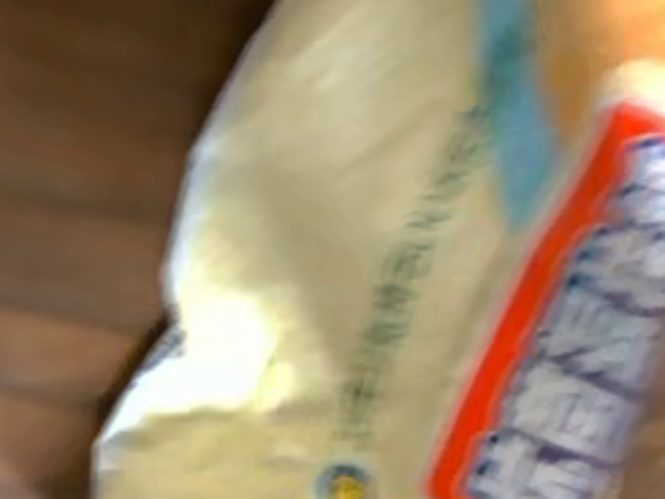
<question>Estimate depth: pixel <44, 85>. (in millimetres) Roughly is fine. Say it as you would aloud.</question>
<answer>one hundred forty-two millimetres</answer>
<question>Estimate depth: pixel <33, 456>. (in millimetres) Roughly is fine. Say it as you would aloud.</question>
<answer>one hundred fifty-three millimetres</answer>
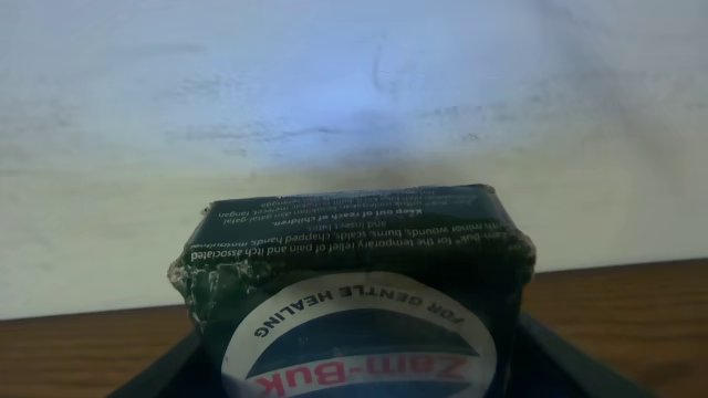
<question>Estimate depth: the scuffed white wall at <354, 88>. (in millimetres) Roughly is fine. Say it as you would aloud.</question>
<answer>one hundred forty-four millimetres</answer>
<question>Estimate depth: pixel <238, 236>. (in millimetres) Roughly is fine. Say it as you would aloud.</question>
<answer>sixty-six millimetres</answer>
